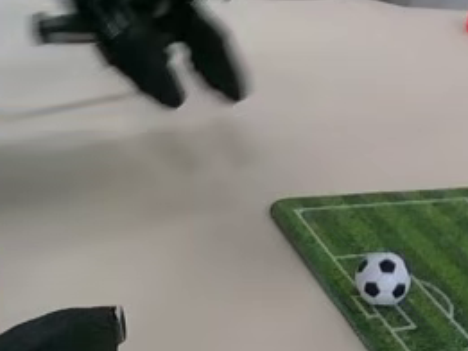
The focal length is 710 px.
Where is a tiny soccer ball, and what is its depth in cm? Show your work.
Location: (381, 274)
Opposite edges: (355, 279), (409, 279)
Size in the image = 409 - 355 = 54 px
Physical size ≈ 2.2 cm
Distance = focal length · physical size / size in the image = 710 · 2.2 / 54 = 28.9 cm
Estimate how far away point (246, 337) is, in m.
0.267
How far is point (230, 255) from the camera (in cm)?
31.7
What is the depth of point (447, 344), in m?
0.278
